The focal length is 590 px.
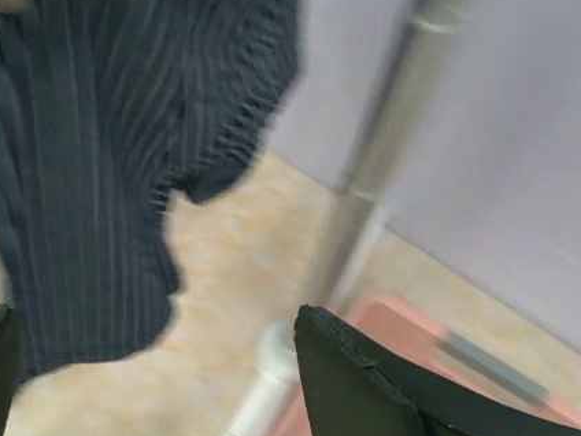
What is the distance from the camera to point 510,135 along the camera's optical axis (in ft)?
1.59

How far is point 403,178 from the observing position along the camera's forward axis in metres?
0.57

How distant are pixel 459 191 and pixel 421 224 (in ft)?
0.20

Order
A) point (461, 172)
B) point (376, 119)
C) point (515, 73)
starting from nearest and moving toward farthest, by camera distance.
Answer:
point (376, 119), point (515, 73), point (461, 172)

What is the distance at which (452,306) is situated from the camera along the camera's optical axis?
58.8 cm

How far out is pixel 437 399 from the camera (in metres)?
0.09

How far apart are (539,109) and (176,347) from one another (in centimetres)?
33.6

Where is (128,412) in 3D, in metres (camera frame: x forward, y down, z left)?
(0.469, 0.160, 0.133)

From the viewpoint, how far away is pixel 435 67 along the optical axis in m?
0.25

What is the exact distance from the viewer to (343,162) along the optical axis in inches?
23.83

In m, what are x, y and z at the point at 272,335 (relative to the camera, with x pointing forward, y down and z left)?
(0.502, 0.098, 0.017)

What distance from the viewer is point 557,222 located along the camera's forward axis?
0.51 m

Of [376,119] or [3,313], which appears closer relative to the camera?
[3,313]

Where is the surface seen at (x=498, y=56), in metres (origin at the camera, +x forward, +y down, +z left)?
(0.453, -0.113, -0.142)

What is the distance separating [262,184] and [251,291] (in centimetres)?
12.6

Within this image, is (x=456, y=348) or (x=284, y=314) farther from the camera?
(x=284, y=314)

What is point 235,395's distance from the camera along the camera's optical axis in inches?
19.54

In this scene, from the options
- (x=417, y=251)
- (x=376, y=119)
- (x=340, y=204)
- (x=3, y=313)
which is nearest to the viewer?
(x=3, y=313)

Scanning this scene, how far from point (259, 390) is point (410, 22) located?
1.099 feet

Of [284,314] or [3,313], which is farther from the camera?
[284,314]

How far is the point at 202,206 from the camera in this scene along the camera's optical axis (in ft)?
1.95

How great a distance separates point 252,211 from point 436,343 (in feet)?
0.72

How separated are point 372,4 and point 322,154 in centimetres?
17.1
